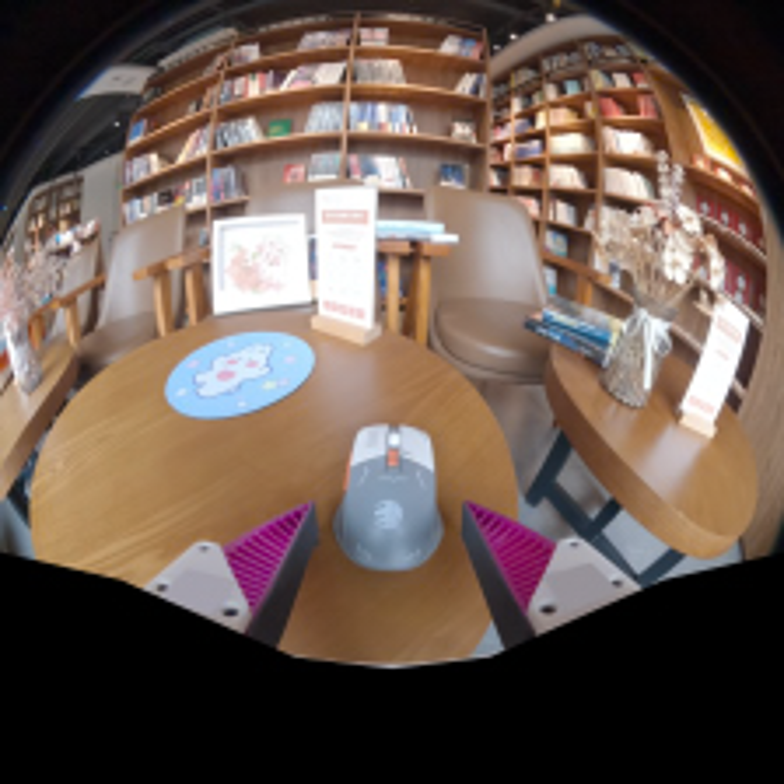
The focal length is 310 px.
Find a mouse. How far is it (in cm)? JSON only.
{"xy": [386, 519], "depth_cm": 16.6}
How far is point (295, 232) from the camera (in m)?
0.791
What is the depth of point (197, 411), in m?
0.279
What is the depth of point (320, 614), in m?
0.141
